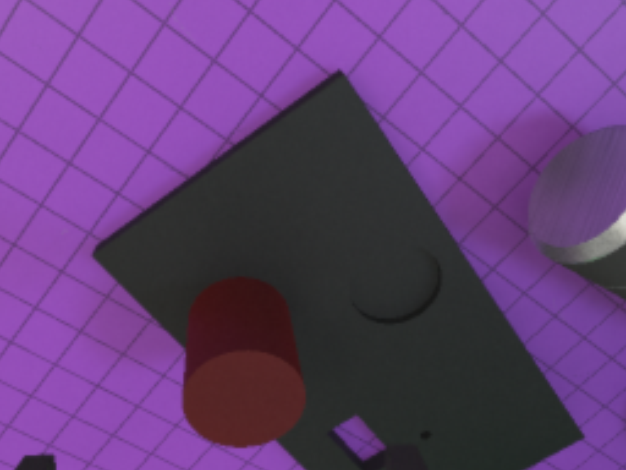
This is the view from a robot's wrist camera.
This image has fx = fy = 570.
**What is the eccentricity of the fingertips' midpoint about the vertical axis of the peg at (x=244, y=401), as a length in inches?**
about 1.2 in

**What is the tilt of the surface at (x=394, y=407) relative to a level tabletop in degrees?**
about 0 deg

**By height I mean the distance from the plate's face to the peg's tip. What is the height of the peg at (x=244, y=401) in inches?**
about 1.8 in

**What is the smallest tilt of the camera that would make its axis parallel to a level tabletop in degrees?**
about 62 deg

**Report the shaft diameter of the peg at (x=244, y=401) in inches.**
about 1.6 in

